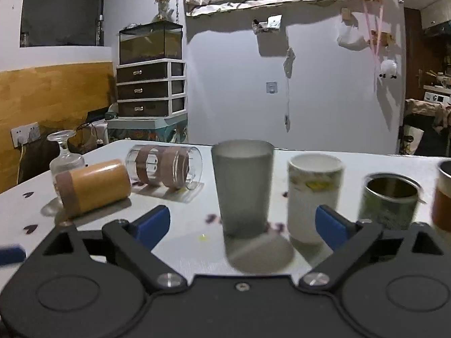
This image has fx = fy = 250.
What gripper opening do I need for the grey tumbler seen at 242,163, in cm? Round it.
About 6 cm.
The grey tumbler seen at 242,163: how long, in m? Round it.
About 0.12 m.
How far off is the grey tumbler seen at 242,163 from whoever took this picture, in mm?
About 265 mm.
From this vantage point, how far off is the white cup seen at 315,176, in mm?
About 245 mm.
